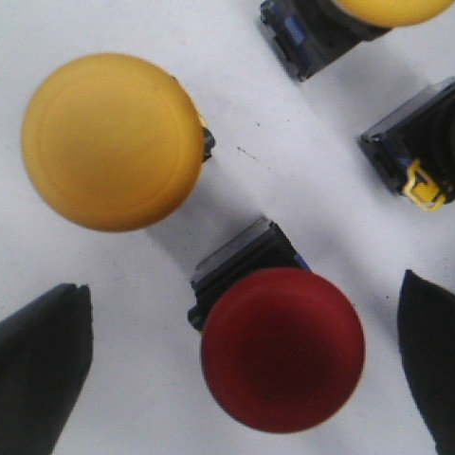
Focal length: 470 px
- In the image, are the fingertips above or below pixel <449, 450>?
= above
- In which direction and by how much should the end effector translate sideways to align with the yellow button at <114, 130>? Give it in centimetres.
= left 2.7
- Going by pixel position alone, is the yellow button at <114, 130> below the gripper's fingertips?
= no
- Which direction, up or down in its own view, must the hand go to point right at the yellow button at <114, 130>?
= up
